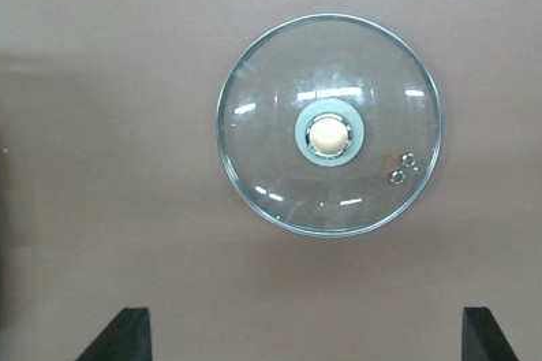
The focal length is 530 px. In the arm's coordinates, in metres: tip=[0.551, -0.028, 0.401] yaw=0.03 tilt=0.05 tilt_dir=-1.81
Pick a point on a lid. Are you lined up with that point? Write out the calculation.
Lid: pixel (329, 121)
Going straight down, the gripper lands at: (336, 134)
Offset right in the picture ≈ -0.007 m
Offset up in the picture ≈ 0.012 m
Picture right, in the arm's axes = (cos(yaw), sin(yaw)) = (cos(0.03), sin(0.03)) = (1.000, 0.030)
Picture up, in the arm's axes = (-sin(yaw), cos(yaw)) = (-0.030, 1.000)
Move = offset right × picture right + offset up × picture up = -0.007 × (1.000, 0.030) + 0.012 × (-0.030, 1.000) = (-0.007, 0.012) m
Target = tip + move = (0.551, -0.028) + (-0.007, 0.012) = (0.544, -0.016) m
Distance to move = √((-0.007)² + 0.012²) = 0.014 m
Lined up (within 0.02 m)? 0.014 < 0.02, so yes
